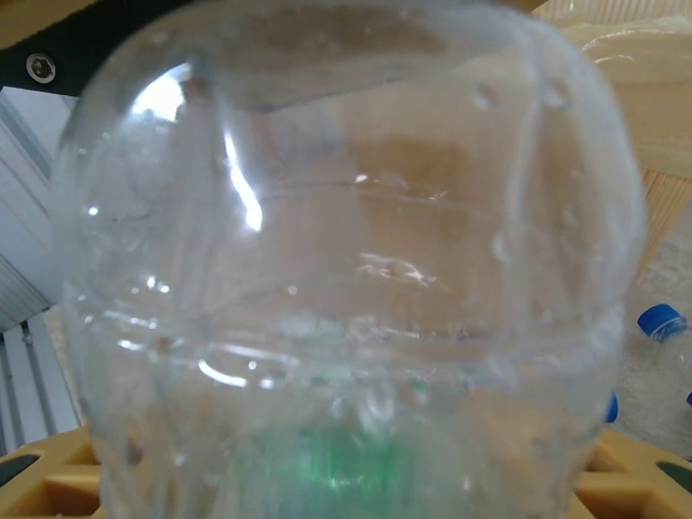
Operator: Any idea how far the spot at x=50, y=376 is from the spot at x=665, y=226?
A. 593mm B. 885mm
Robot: A
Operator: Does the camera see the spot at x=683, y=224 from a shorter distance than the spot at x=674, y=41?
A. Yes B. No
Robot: B
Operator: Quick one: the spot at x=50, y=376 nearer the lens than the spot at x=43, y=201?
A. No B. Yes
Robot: B
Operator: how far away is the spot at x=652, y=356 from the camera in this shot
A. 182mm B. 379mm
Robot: B
